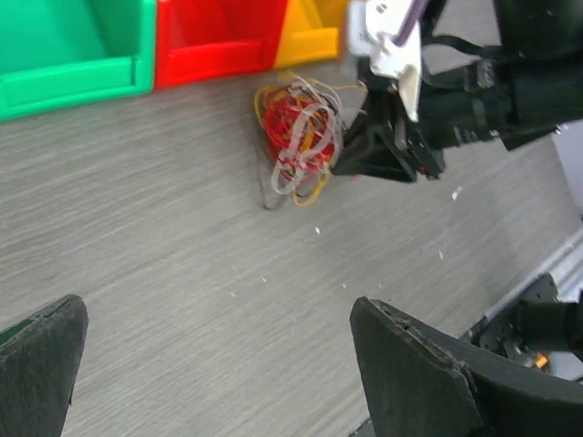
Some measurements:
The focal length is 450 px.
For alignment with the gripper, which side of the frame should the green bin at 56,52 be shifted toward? right
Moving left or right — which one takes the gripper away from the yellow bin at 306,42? left
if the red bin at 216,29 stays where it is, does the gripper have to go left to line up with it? yes
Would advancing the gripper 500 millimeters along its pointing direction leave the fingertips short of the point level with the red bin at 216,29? no
